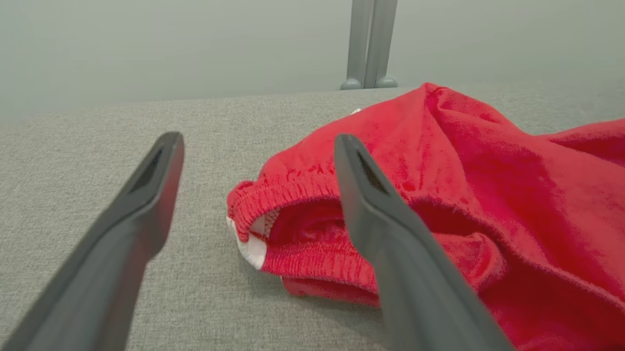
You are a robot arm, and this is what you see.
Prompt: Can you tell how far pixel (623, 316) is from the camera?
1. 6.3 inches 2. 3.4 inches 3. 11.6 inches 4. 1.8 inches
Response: 1

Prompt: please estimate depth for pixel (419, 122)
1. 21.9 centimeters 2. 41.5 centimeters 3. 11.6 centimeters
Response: 1

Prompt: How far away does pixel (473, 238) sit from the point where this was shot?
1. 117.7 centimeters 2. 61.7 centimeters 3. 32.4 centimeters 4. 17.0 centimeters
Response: 4

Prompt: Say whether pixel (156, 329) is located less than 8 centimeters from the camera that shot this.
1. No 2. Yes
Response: 1

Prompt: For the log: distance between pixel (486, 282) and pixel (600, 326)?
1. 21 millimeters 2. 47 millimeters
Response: 2

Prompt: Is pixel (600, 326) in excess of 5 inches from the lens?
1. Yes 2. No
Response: 1

